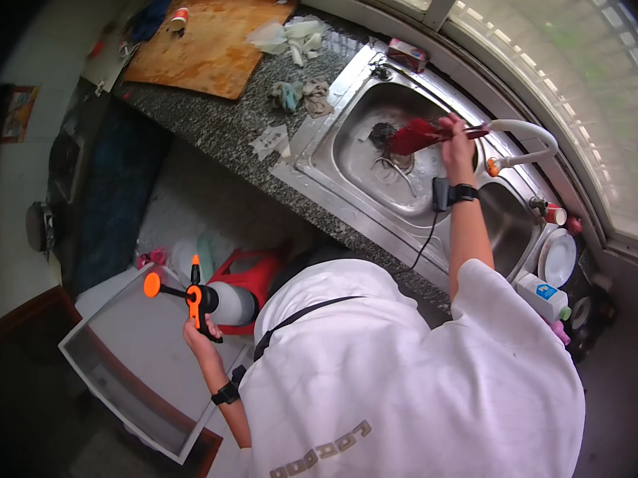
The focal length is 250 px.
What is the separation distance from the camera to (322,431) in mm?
189

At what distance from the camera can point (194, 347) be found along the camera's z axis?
1.343 feet

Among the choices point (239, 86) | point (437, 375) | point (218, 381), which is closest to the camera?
point (437, 375)

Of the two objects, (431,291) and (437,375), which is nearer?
(437,375)

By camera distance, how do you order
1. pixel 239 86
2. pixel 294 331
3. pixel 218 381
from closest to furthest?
1. pixel 294 331
2. pixel 218 381
3. pixel 239 86

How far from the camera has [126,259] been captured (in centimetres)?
140.4

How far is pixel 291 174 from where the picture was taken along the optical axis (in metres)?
0.637

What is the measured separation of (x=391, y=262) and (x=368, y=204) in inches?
6.84

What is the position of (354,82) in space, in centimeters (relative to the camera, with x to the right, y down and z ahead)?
(9.0, -42.8, 56.3)

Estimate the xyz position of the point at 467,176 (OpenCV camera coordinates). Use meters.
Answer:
(0.301, -0.130, 0.421)

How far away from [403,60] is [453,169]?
35.7 centimetres

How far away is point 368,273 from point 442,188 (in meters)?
0.228

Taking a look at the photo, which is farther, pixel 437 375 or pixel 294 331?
pixel 294 331

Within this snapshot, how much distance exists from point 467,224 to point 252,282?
0.945 m

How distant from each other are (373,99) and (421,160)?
263 millimetres

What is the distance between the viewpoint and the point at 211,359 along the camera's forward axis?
40.4 cm

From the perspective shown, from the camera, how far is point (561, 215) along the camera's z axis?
46.8 centimetres

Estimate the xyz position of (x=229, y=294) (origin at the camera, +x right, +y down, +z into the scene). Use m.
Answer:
(-0.210, 0.130, 0.539)

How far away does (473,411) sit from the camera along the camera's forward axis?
13.5 centimetres

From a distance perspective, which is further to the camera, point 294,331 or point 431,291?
point 431,291

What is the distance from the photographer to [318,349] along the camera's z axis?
306 millimetres

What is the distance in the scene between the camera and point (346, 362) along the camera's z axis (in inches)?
10.60

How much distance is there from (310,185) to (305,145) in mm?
110
